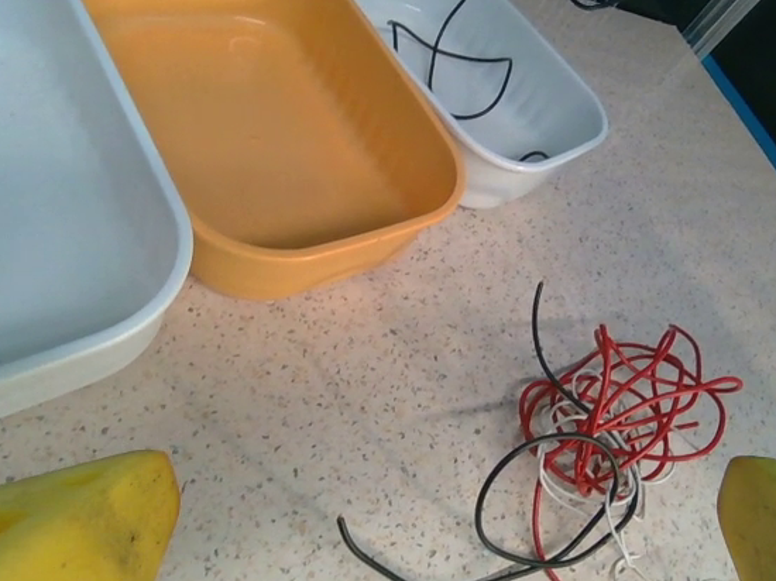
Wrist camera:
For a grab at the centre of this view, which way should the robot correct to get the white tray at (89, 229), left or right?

Left

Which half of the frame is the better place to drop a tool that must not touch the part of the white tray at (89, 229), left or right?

Right

